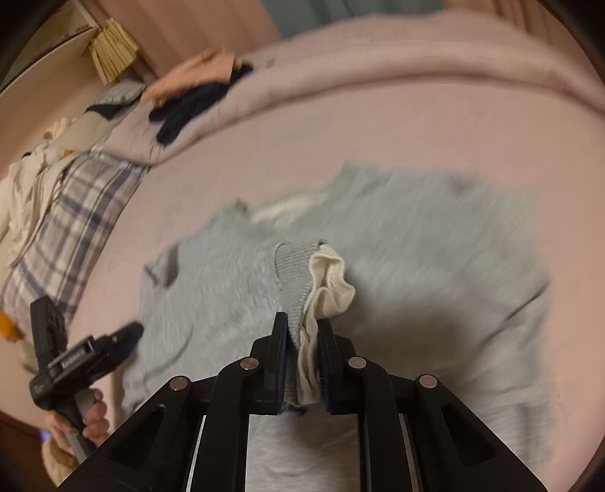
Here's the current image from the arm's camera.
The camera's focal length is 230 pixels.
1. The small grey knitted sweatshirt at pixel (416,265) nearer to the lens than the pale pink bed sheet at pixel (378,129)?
Yes.
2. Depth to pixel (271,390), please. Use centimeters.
6.6 centimeters.
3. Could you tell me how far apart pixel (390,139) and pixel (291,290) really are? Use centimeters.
20.7 centimeters.
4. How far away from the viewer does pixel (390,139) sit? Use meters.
0.218 meters.
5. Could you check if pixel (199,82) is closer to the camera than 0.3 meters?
No.
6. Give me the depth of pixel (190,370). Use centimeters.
15.0 centimeters.
